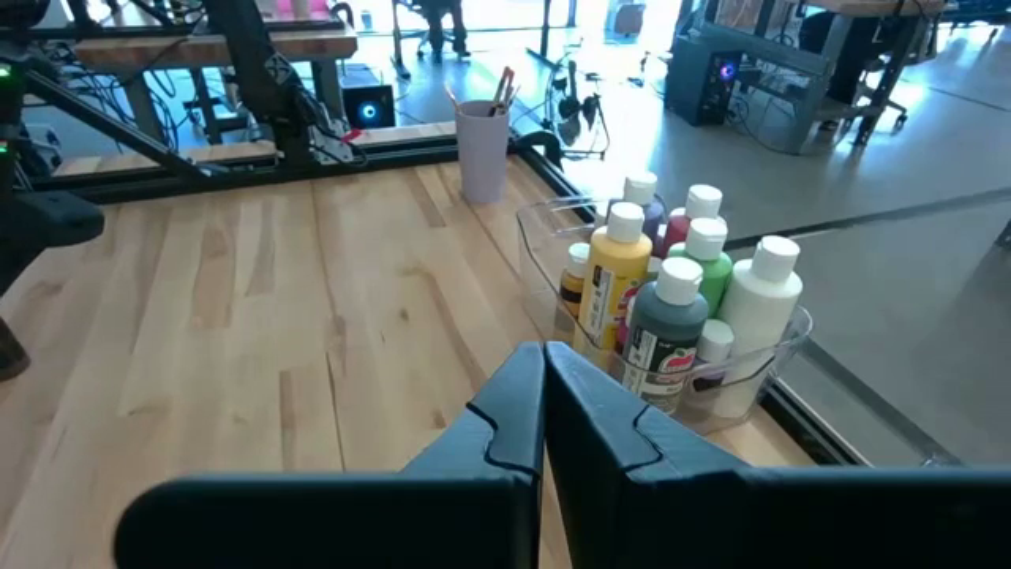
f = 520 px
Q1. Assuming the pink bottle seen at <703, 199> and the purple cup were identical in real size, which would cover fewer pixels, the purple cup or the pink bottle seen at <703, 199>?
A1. the purple cup

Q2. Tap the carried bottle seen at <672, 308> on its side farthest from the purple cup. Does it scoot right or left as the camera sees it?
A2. left

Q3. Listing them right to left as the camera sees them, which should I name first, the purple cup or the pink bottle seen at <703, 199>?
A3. the pink bottle

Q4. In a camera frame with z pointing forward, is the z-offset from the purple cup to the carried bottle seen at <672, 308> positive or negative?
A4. negative

